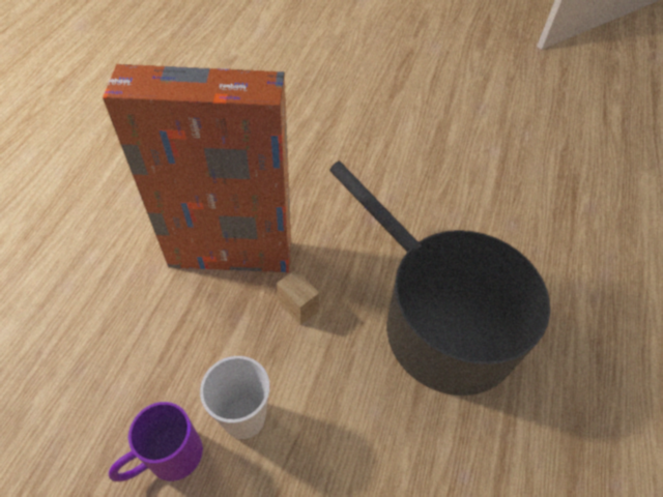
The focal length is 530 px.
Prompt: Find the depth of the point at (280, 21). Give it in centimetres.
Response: Around 122.6cm.

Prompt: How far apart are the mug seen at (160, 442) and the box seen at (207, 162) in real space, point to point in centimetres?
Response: About 35.7cm, straight-line.

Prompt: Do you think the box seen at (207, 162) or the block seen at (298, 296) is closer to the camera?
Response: It's the box.

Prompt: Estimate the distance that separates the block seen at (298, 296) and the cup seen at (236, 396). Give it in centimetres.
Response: Looks like 15.5cm.

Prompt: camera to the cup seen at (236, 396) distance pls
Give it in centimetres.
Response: It's 70.1cm away.

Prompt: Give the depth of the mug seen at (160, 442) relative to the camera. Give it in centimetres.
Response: The depth is 67.4cm.

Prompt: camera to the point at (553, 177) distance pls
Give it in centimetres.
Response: I'd estimate 97.2cm.

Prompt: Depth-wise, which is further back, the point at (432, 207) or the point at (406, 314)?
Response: The point at (432, 207), it's more distant.

